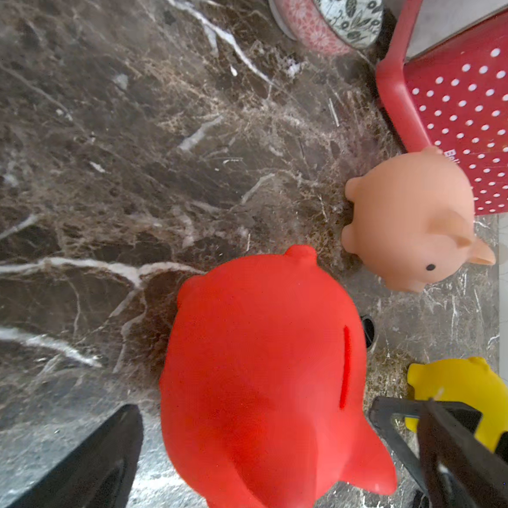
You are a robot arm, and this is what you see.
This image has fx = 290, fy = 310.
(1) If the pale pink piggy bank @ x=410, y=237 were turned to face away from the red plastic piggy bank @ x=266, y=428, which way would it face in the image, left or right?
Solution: right
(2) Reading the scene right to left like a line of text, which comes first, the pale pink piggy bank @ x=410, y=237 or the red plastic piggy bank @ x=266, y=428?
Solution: the pale pink piggy bank
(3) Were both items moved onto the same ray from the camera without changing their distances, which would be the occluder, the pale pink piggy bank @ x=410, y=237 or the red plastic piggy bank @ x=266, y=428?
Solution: the red plastic piggy bank
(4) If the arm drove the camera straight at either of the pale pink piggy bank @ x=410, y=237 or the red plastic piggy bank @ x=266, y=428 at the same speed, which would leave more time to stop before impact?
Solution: the pale pink piggy bank
